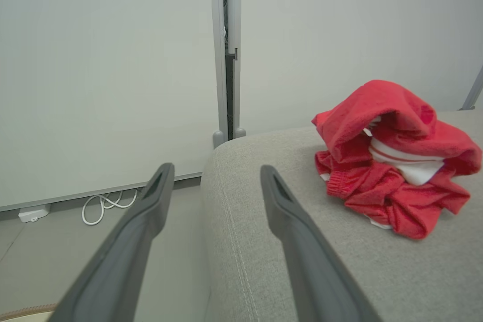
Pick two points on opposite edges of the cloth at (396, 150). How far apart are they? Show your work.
True span ≈ 14.3 cm
Edge pixels: (354, 210), (429, 105)
Apparent span = √((429 − 354)² + (210 − 105)²) = 129 px
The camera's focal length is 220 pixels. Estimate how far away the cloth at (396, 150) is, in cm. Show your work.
Depth = focal length × true span ÷ apparent span = 220 × 14.3 ÷ 129 = 24.4 cm
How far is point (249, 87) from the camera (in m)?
0.698
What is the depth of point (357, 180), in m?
0.246
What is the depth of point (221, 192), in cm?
36.5
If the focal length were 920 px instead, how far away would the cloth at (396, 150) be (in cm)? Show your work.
Depth = focal length × true span ÷ apparent span = 920 × 14.3 ÷ 129 = 102.0 cm
